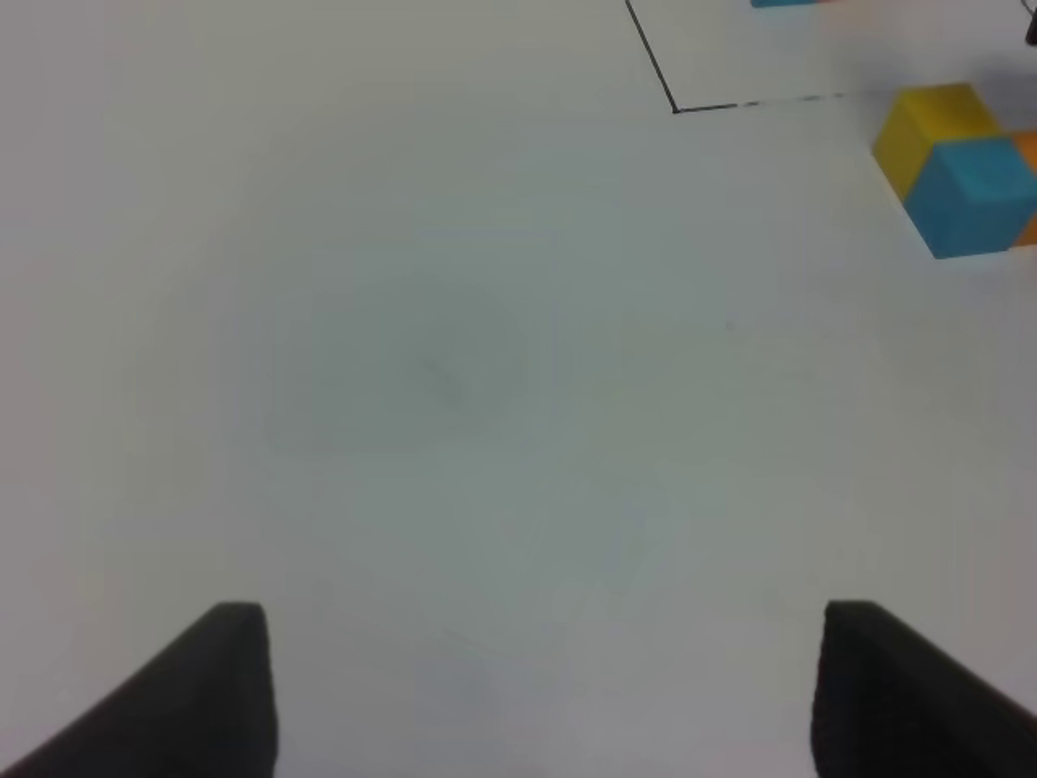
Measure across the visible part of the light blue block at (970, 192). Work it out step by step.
Physical size ≈ 5.1 cm
Edges: (964, 142), (978, 253)
Apparent size = √((978 − 964)² + (253 − 142)²) = 112 px
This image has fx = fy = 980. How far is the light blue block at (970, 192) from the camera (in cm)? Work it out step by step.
Distance = focal length × physical size / apparent size = 980 × 5.1 / 112 = 44.6 cm
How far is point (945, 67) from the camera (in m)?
0.531
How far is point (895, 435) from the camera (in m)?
0.403
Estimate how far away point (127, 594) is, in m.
0.361
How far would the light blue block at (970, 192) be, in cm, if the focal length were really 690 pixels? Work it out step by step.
Distance = focal length × physical size / apparent size = 690 × 5.1 / 112 = 31.4 cm
